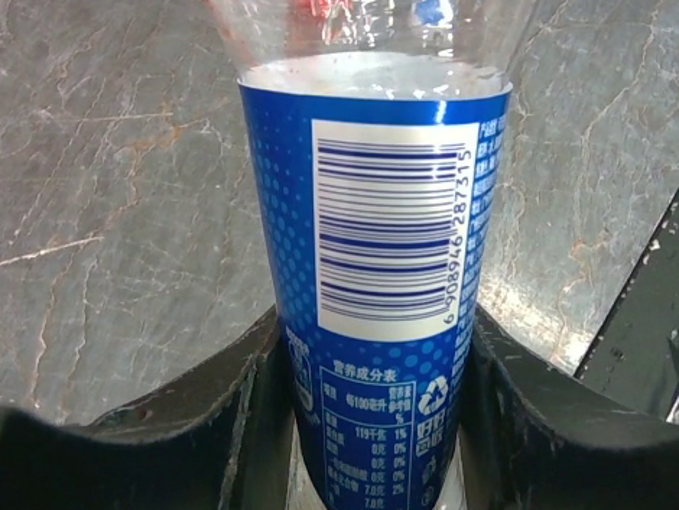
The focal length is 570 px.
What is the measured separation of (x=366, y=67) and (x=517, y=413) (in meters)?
0.05

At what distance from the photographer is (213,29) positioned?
14.95 inches

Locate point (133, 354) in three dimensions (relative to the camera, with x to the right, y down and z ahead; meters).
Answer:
(-0.120, 0.058, 0.345)

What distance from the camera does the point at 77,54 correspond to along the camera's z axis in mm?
375

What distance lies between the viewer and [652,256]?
359mm

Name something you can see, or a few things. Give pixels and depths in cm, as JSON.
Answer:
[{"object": "blue-labelled bottle", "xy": [377, 220], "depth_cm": 8.5}]

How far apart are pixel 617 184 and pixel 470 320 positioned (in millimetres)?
317

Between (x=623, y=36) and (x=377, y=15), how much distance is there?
1.251 feet

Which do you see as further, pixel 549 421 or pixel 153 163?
pixel 153 163

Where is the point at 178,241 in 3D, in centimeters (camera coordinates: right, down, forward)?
(-9.8, -0.8, 35.6)

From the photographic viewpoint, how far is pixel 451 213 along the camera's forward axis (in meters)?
0.09

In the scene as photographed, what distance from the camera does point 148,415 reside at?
3.08 inches

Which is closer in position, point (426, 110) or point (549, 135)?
point (426, 110)

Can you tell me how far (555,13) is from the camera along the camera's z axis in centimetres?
38.7

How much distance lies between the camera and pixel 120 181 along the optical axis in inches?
14.25

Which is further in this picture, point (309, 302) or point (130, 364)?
point (130, 364)

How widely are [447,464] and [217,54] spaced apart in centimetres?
33.1

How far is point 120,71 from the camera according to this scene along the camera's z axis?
374 mm
